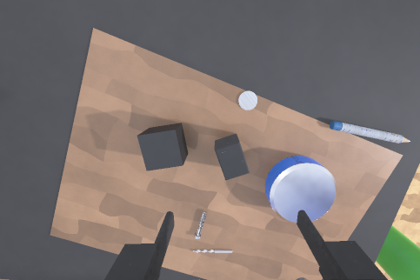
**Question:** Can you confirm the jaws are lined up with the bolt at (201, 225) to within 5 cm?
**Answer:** No

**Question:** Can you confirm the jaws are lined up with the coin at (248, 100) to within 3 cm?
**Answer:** No

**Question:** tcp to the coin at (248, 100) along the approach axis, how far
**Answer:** 15.2 cm

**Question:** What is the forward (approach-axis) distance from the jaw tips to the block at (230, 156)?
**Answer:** 11.3 cm

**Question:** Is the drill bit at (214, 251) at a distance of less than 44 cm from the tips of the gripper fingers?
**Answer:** Yes

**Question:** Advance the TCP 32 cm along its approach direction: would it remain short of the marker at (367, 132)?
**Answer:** No

